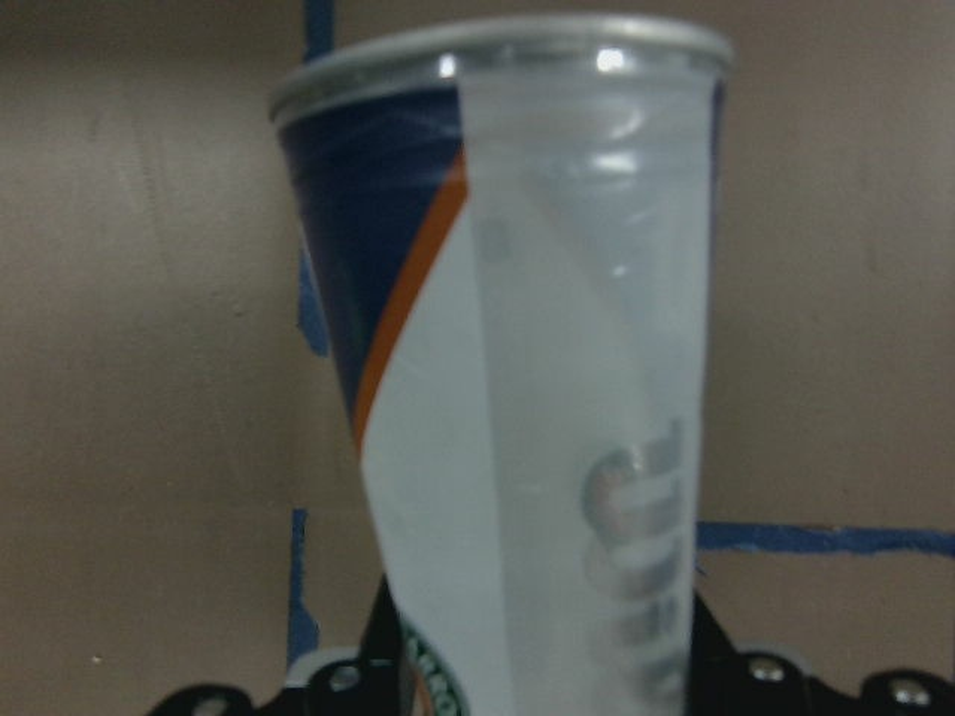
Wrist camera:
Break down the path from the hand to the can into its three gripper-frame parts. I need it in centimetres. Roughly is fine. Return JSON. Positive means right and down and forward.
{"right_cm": -1, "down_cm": -10, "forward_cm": -2}
